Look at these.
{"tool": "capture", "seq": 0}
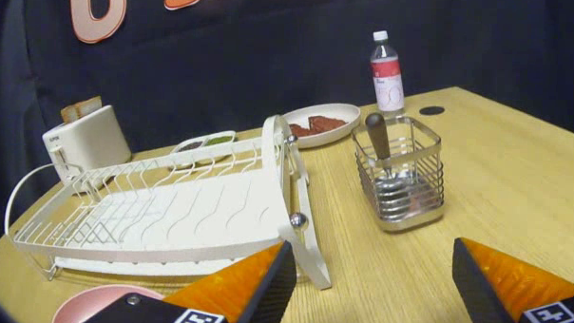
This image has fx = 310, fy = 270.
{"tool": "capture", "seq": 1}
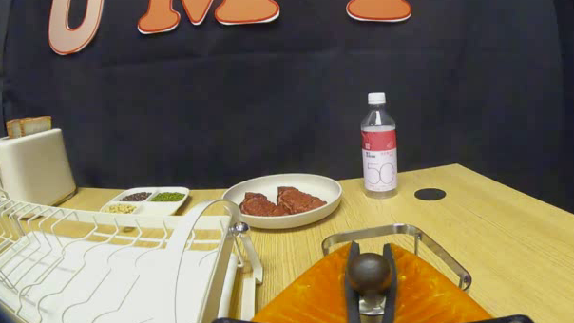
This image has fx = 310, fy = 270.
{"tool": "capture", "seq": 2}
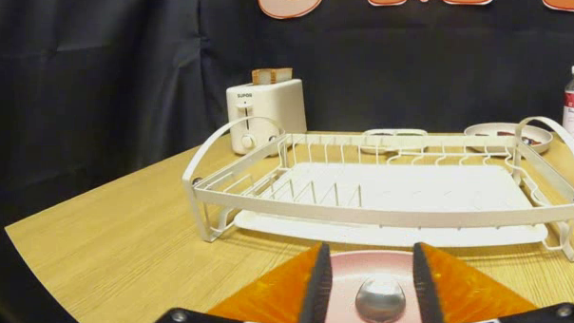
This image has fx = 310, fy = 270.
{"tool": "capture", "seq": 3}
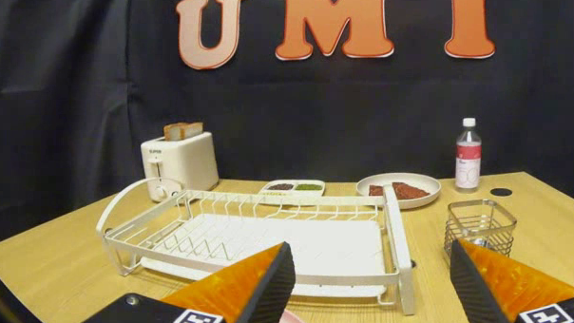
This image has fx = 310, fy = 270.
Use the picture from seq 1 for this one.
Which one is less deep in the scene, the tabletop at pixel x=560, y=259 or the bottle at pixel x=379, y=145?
The tabletop is closest.
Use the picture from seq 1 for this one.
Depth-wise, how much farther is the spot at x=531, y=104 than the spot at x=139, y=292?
Just about 34 centimeters.
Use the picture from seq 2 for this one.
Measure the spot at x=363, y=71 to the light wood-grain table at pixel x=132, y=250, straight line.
It's about 75 centimeters.
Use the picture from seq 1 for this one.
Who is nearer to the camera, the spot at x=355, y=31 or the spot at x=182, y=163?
The spot at x=355, y=31 is the nearer one.
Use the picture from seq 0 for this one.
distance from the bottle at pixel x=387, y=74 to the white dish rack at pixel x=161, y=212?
Just about 49 centimeters.
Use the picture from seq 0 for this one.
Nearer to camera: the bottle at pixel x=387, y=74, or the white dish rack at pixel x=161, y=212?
That would be the white dish rack.
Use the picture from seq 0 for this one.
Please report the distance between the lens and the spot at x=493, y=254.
The camera is 11 centimeters from the spot at x=493, y=254.
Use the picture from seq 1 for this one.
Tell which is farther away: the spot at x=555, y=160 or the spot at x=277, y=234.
The spot at x=555, y=160, it's more distant.
